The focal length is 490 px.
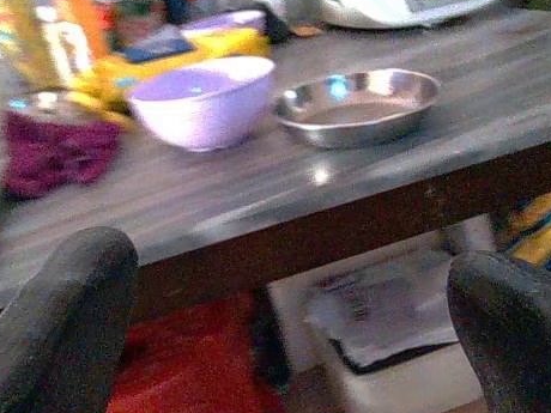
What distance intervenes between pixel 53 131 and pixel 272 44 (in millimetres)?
480

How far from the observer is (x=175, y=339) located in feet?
2.001

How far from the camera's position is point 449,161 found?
1.232ft

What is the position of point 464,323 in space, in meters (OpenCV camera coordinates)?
(0.037, 0.023, 0.096)

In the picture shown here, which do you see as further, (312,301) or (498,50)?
(312,301)

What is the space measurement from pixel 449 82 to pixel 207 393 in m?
0.459

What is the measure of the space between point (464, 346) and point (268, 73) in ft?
1.223

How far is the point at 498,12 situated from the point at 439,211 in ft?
1.710

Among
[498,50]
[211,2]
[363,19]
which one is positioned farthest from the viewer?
[211,2]

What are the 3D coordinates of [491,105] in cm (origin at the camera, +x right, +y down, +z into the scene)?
(19.4, -9.0, 44.3)

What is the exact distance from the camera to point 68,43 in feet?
2.318

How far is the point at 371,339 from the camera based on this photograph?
829 mm

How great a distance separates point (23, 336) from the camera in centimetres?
6.2

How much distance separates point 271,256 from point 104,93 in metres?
0.341

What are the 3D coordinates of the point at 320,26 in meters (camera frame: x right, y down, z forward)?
(0.081, -0.326, 0.895)

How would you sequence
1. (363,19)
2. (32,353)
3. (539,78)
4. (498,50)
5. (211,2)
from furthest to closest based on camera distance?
1. (211,2)
2. (363,19)
3. (498,50)
4. (539,78)
5. (32,353)

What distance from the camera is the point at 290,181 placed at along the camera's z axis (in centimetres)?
37.8

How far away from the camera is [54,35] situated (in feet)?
2.484

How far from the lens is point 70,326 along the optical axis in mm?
67

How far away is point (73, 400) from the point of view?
2.69 inches

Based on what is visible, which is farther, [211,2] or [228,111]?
[211,2]

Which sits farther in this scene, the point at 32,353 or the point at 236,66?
the point at 236,66

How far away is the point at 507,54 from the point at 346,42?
26.6 centimetres
